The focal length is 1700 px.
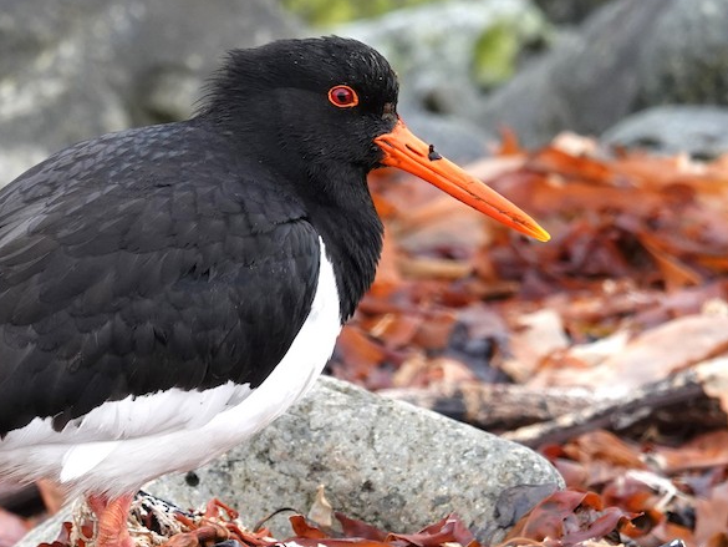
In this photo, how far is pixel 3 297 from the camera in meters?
3.51

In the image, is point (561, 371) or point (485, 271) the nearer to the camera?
point (561, 371)

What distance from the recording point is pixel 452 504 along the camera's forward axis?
158 inches

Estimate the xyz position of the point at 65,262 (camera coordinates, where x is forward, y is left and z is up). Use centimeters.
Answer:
(355, 62, 2)

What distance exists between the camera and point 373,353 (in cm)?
561

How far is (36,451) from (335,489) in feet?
2.71

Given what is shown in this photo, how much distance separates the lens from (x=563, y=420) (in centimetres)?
478

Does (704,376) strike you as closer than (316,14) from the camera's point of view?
Yes

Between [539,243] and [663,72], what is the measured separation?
301 centimetres

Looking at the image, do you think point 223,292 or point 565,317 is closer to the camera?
point 223,292

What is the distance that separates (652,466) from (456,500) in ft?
3.17

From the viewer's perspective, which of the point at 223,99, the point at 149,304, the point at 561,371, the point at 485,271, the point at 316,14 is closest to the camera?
the point at 149,304

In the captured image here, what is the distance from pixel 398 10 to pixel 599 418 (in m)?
9.77

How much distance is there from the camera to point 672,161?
7.27m

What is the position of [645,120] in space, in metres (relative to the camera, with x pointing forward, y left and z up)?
(8.47, -1.39, 0.76)

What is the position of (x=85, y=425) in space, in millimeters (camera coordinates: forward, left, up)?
(3529, 580, -316)

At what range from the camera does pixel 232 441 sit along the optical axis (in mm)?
3651

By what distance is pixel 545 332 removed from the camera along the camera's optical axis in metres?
5.74

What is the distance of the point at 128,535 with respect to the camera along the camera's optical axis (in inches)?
142

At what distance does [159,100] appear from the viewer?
8771 millimetres

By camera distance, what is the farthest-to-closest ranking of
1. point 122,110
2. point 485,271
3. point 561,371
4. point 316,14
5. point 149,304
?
point 316,14 > point 122,110 > point 485,271 > point 561,371 > point 149,304

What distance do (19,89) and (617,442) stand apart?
4629 millimetres

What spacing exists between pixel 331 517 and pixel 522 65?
8.85 meters
